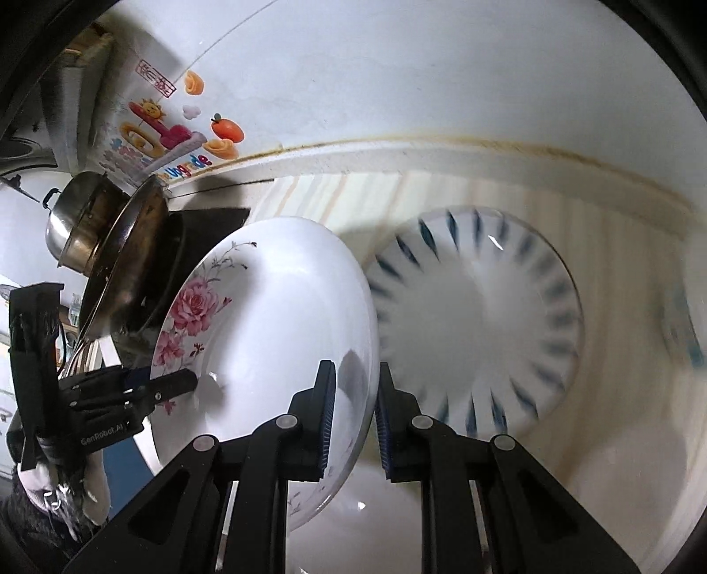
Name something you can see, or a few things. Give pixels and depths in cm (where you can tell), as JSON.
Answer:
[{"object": "pale striped countertop", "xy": [619, 274]}, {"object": "blue-dashed white plate", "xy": [477, 327], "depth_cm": 19.5}]

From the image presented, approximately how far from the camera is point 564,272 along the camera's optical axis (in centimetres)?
17.1

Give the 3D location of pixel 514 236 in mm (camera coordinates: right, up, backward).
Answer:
(140, 54, -200)

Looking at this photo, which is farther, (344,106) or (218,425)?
(344,106)

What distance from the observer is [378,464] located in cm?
18.9

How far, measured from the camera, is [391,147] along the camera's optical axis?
24.9cm

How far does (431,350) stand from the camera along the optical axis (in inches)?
8.05

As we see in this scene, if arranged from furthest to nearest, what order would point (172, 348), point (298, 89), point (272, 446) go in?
point (298, 89) → point (172, 348) → point (272, 446)

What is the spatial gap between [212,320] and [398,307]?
15.2 centimetres

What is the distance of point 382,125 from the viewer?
235mm

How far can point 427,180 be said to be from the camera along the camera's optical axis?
0.262 metres

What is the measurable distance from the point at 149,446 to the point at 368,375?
480 millimetres

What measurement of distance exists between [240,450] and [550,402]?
7.85 inches

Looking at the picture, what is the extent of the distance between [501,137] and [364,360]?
0.226 metres

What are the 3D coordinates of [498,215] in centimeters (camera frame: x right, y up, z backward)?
(12.9, 7.4, -20.7)

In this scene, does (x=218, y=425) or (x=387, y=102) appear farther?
(x=387, y=102)

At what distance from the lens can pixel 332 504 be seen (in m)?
0.189

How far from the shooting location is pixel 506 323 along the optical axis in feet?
0.607
